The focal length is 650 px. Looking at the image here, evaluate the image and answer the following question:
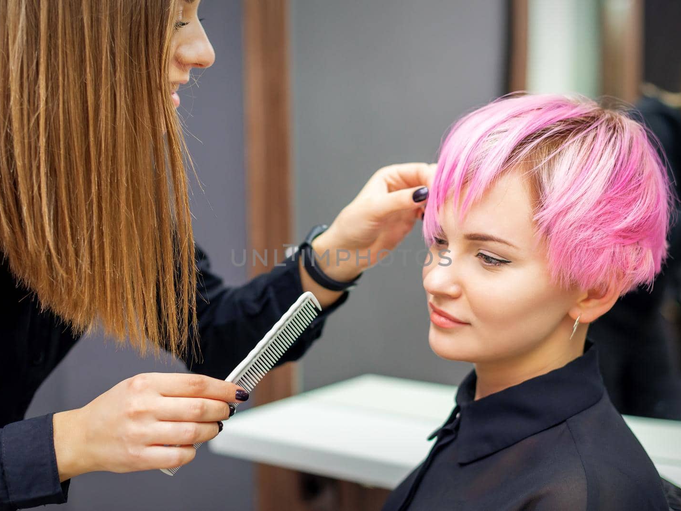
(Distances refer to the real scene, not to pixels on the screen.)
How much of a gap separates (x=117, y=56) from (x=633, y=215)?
538 mm

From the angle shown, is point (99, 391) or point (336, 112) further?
point (336, 112)

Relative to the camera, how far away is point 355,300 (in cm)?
129

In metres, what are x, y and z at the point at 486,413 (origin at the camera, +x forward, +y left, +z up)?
(0.77, -0.17, -0.19)

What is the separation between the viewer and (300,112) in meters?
1.25

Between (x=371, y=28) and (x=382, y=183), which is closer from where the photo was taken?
(x=382, y=183)

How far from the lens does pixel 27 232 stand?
59 centimetres

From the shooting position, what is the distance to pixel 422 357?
1.27m

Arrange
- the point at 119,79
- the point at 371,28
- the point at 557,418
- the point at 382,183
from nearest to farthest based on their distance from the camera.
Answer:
1. the point at 119,79
2. the point at 557,418
3. the point at 382,183
4. the point at 371,28

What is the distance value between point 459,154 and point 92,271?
16.1 inches

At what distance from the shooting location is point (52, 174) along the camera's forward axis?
0.58 meters

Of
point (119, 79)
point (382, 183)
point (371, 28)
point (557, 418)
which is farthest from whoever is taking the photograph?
point (371, 28)

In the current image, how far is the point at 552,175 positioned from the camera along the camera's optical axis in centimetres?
69

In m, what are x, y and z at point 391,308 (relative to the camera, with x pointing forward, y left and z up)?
(1.25, -0.10, -0.10)

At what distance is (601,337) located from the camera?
1226 mm

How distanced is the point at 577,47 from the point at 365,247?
0.62 m

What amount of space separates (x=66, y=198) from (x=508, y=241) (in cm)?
44

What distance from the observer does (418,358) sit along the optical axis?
1281 millimetres

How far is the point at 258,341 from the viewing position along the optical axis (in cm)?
75

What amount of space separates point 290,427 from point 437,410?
304 millimetres

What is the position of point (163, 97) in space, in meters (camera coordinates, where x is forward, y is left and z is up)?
(0.60, 0.16, 0.15)

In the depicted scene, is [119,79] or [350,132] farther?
[350,132]
